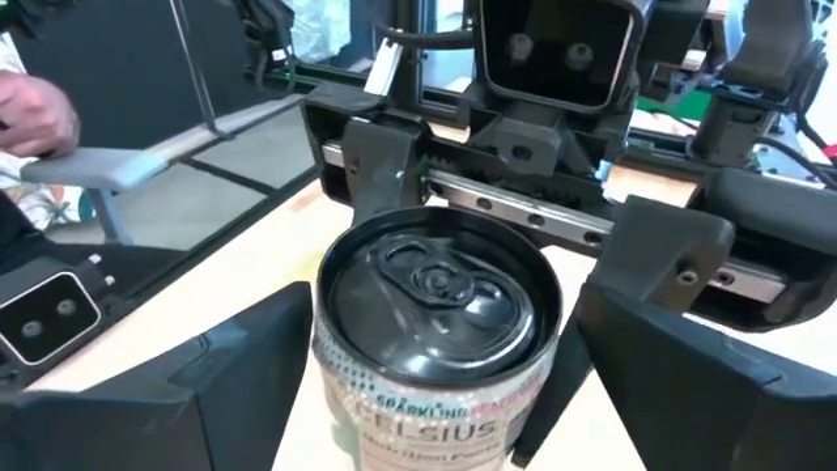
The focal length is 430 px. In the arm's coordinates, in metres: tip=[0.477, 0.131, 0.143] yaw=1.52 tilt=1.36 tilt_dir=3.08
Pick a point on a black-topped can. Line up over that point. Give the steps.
Black-topped can: pixel (440, 289)
Spot straight below the gripper: (457, 309)
Gap right in the image ≈ -0.006 m
Gap up in the image ≈ -0.007 m (measured parallel to the ground, though from here the point appears above the landing spot)
Image right, in the arm's axes = (cos(yaw), sin(yaw)) = (cos(1.52), sin(1.52)) = (0.051, 0.999)
Image up, in the arm's axes = (-sin(yaw), cos(yaw)) = (-0.999, 0.051)
Move = gap right × image right + gap up × image up = -0.006 × (0.051, 0.999) + (-0.007) × (-0.999, 0.051) = (0.007, -0.006) m
New position = tip + move = (0.477, 0.131) + (0.007, -0.006) = (0.484, 0.125) m
Distance to move = √(0.007² + (-0.006)²) = 0.009 m
Lined up before the move (within 0.02 m)? 0.009 < 0.02, so yes
